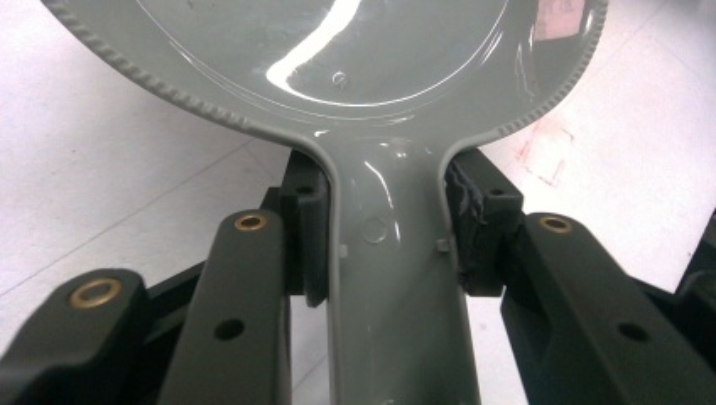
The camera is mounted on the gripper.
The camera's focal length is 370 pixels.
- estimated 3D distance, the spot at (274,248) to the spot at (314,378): 0.085 m
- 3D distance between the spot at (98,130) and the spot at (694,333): 0.197 m
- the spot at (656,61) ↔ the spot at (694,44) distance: 0.054 m
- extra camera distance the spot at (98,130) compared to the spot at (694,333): 0.088 m
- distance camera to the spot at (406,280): 0.087 m
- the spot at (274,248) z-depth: 0.070 m
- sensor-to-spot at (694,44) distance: 0.286 m
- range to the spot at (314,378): 0.134 m
